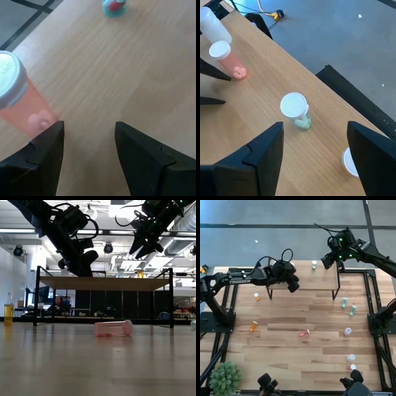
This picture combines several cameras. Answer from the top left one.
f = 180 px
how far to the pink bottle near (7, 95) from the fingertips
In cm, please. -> 6.0
